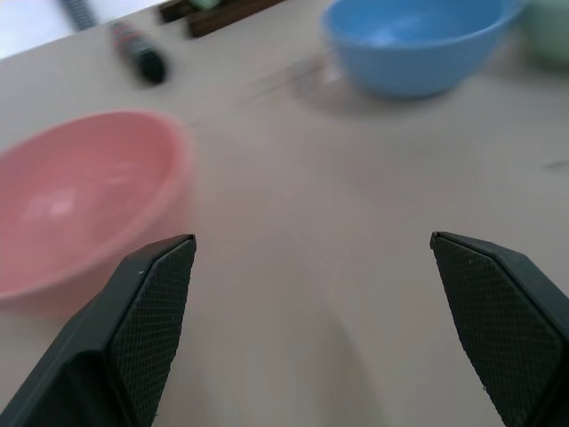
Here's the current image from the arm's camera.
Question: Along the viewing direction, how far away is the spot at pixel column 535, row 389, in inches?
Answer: Somewhere near 2.4 in.

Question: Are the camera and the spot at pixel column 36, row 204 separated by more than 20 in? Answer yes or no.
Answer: no

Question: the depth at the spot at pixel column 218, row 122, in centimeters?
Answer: About 30.3 cm from the camera.

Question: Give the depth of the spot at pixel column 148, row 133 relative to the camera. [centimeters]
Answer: Its depth is about 22.4 cm.

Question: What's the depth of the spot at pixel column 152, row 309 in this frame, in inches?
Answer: It's roughly 2.8 in from the lens.

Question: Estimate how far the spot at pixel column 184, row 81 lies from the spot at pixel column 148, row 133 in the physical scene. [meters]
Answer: Roughly 0.178 m in a straight line.

